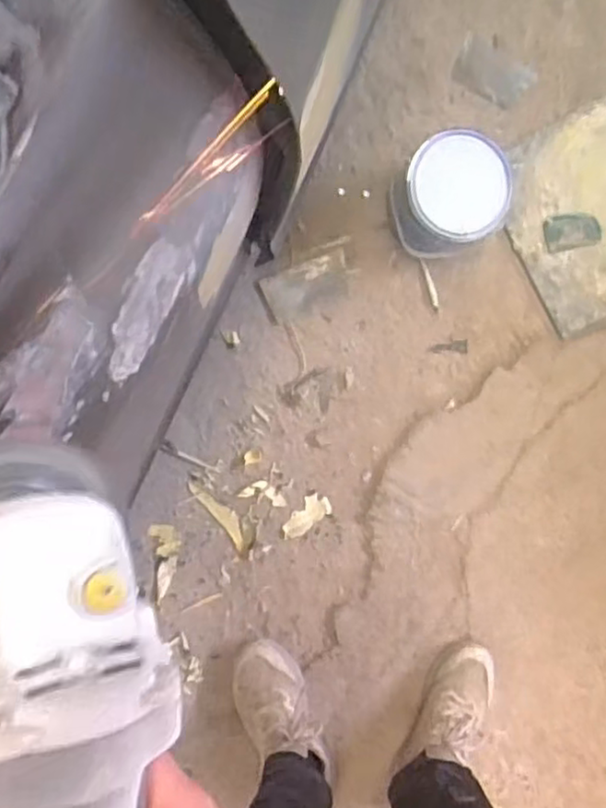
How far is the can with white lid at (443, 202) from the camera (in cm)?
101.9
